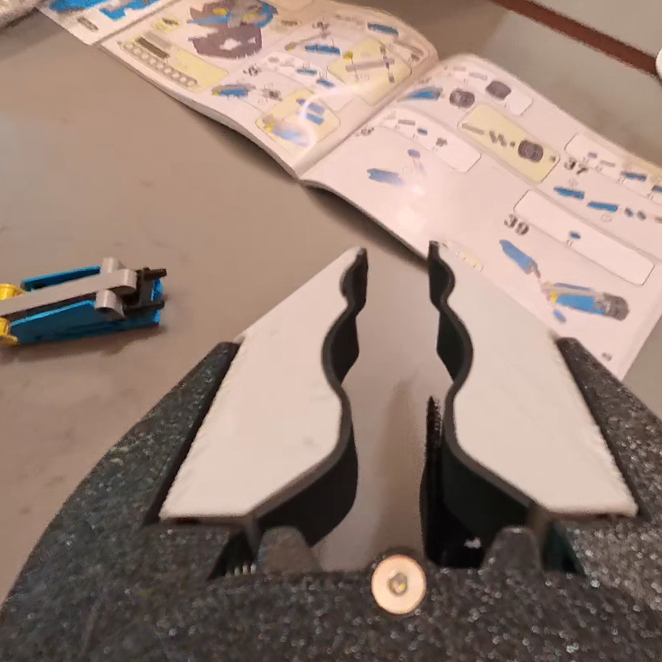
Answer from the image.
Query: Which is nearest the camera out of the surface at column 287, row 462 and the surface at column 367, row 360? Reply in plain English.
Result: It's the surface at column 287, row 462.
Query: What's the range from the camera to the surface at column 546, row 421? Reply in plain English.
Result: Maybe 0.072 m.
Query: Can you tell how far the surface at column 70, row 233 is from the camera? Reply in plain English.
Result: About 0.249 m.
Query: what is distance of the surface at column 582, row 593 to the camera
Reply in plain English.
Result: Depth: 0.049 m.
